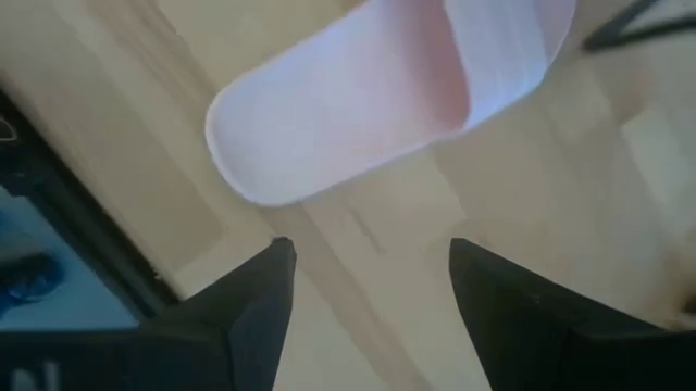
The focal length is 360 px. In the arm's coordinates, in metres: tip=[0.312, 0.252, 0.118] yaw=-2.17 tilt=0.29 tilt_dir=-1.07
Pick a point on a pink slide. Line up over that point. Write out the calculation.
Pink slide: at (383, 87)
Spot straight below the gripper: (338, 201)
Error right in the image ≈ 0.030 m
Error up in the image ≈ 0.076 m
Image right, in the arm's axes = (cos(yaw), sin(yaw)) = (cos(-2.17), sin(-2.17)) = (-0.564, -0.826)
Image up, in the arm's axes = (-sin(yaw), cos(yaw)) = (0.826, -0.564)
Move = error right × image right + error up × image up = 0.030 × (-0.564, -0.826) + 0.076 × (0.826, -0.564) = (0.046, -0.068) m
Goal = tip + move = (0.312, 0.252) + (0.046, -0.068) = (0.358, 0.184) m
Length of the move = √(0.046² + (-0.068)²) = 0.082 m
Lined up before moving (within 0.02 m)? 0.082 ≥ 0.02, so no
